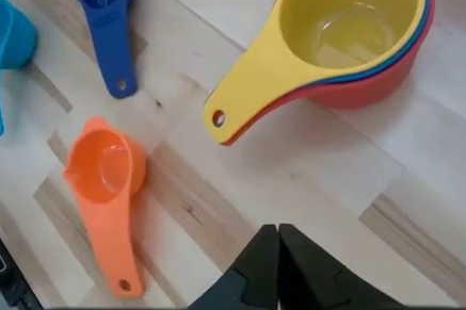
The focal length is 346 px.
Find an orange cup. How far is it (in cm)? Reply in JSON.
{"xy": [106, 190], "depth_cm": 27.8}
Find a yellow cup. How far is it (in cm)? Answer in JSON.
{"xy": [346, 35], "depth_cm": 23.4}
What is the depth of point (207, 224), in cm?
25.5
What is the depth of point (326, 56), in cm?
23.8
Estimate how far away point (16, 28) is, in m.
0.33
